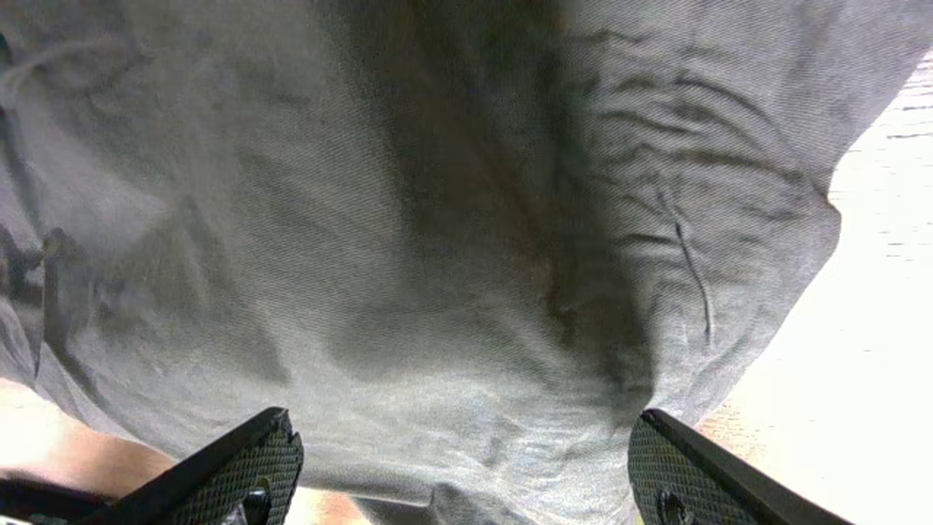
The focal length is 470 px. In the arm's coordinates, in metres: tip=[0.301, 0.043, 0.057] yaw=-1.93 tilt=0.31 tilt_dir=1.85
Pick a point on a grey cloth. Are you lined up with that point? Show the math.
Grey cloth: at (452, 219)
Going straight down, the gripper lands at: (508, 280)
Gap right in the image ≈ -0.018 m
Gap up in the image ≈ 0.015 m
Image right, in the arm's axes = (cos(yaw), sin(yaw)) = (cos(-1.93), sin(-1.93)) = (-0.352, -0.936)
Image up, in the arm's axes = (-sin(yaw), cos(yaw)) = (0.936, -0.352)
Move = gap right * image right + gap up * image up = -0.018 * (-0.352, -0.936) + 0.015 * (0.936, -0.352) = (0.020, 0.012) m
Target = tip + move = (0.301, 0.043) + (0.020, 0.012) = (0.321, 0.055) m
Distance to move = sqrt(0.020^2 + 0.012^2) = 0.023 m
Lined up (within 0.02 m)? 0.023 >= 0.02, so no
